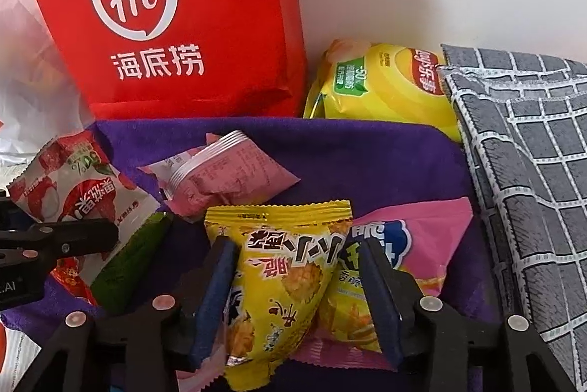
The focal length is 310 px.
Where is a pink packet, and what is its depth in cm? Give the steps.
Position in the image: (231, 171)
Edges: (165, 200), (271, 158)
Apparent size = sqrt((271 - 165)^2 + (200 - 158)^2) = 114 px
Actual size: about 7.5 cm
Distance from the camera = focal length * actual size / apparent size = 310 * 7.5 / 114 = 20.4 cm
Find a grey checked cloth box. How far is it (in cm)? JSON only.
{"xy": [541, 122], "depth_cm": 20.7}
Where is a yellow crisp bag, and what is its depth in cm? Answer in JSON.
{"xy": [290, 246], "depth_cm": 11.6}
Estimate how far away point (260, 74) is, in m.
0.216
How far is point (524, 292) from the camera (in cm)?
11.6
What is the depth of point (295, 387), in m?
0.131
